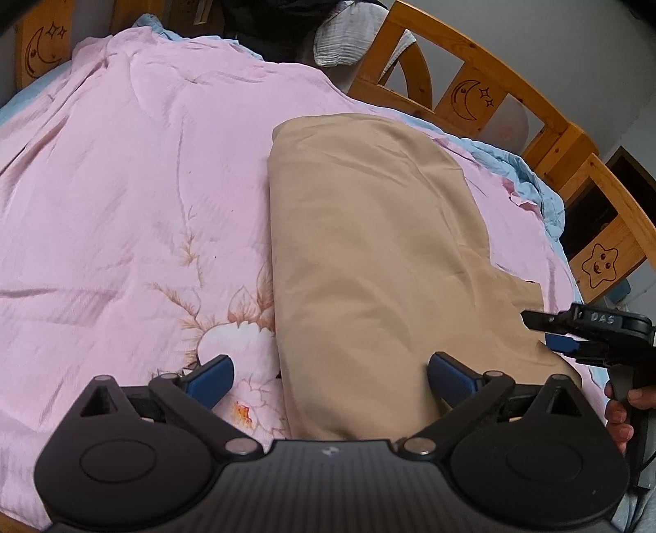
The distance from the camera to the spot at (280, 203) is 195 millimetres.
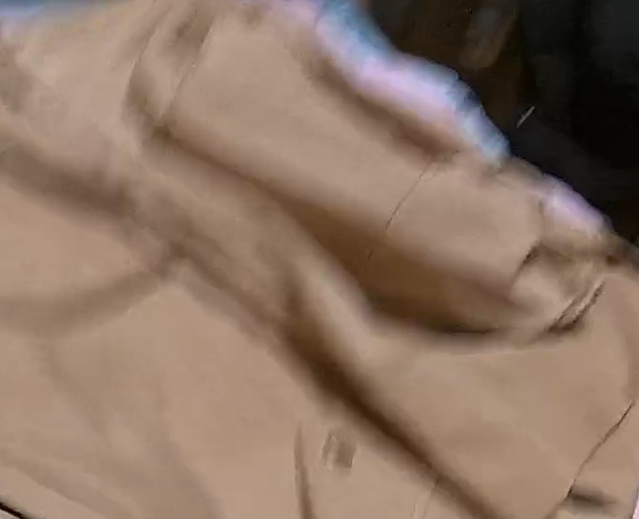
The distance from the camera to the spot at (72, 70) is 458 millimetres.
